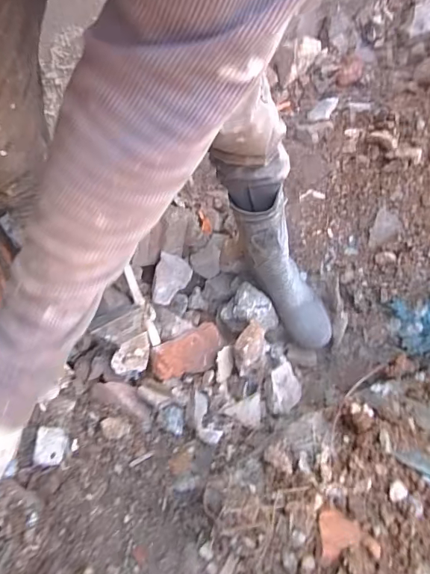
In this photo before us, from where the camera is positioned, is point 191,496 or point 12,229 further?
point 12,229

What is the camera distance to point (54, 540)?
26.82 inches

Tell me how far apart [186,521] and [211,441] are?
15.2 centimetres

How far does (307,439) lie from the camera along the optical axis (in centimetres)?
69.1

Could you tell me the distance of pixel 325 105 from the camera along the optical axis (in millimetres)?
1109

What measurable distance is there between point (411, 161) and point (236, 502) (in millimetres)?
785

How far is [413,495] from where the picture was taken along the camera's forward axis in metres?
0.614

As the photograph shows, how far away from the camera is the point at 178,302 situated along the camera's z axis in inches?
38.64

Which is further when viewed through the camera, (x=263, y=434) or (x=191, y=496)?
(x=263, y=434)

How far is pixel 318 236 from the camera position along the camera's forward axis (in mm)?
1003

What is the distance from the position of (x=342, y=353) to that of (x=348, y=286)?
0.146 m

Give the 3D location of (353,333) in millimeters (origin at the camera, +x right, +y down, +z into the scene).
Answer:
(298, 100, 906)

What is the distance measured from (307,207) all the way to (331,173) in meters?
0.098

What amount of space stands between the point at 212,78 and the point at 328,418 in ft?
2.152

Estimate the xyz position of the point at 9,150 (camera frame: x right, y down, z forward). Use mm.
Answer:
(-283, -187, 579)

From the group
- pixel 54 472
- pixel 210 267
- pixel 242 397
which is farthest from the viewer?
pixel 210 267

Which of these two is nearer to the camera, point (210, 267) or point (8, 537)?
point (8, 537)

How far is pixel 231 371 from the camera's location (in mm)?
869

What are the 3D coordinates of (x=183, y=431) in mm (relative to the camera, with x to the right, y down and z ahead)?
(-62, 281, 819)

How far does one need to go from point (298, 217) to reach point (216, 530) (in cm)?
69.9

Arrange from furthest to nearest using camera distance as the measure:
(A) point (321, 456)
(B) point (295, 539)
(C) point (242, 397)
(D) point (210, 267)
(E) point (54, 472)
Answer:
(D) point (210, 267)
(C) point (242, 397)
(E) point (54, 472)
(A) point (321, 456)
(B) point (295, 539)

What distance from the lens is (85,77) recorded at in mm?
265

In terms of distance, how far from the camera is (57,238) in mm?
295
